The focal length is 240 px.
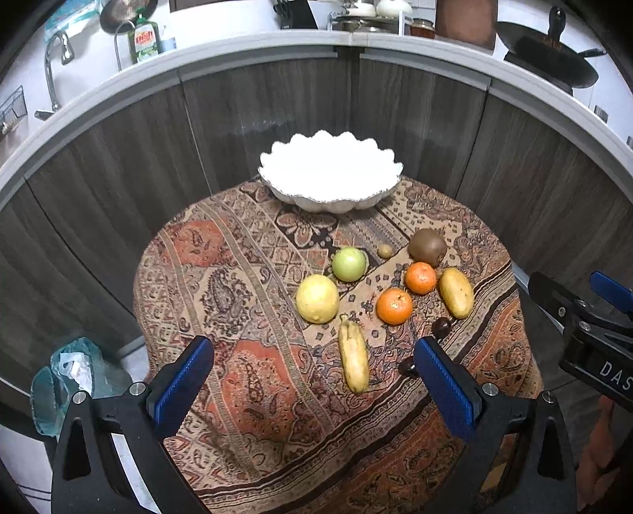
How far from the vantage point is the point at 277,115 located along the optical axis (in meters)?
0.510

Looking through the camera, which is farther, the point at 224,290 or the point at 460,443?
the point at 224,290

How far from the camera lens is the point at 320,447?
210 mm

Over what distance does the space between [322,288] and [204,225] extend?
0.921 feet

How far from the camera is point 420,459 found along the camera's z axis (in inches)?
7.53

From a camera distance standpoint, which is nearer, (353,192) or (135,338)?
(353,192)

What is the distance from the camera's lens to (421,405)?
23.4cm

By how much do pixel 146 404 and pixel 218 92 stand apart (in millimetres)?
551

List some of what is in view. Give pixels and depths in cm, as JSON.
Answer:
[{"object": "cloth-covered bench", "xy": [245, 277], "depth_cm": 35.6}, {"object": "white bowl", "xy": [330, 174], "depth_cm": 51.2}]

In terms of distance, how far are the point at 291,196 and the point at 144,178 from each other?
0.342 meters

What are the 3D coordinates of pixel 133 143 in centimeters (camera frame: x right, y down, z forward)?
(-36.6, -25.3, 34.7)

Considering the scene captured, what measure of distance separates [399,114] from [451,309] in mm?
468

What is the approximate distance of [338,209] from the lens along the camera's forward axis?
39.4 centimetres

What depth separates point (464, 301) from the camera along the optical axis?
0.288 m

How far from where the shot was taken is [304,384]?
25.8cm

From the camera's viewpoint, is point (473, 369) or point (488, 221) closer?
point (473, 369)

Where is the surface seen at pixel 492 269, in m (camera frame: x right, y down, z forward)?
(0.317, 0.002, 0.350)

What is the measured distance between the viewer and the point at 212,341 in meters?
0.286
